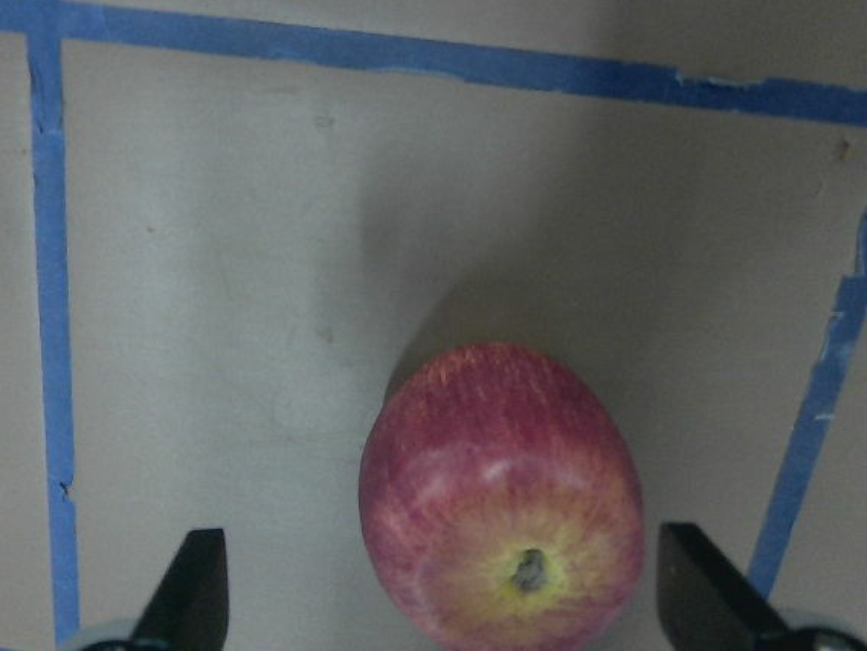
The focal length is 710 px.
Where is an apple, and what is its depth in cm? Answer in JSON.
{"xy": [502, 506], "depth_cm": 16.2}
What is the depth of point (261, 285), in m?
0.217
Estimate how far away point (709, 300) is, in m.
0.208
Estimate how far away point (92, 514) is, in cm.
24.9
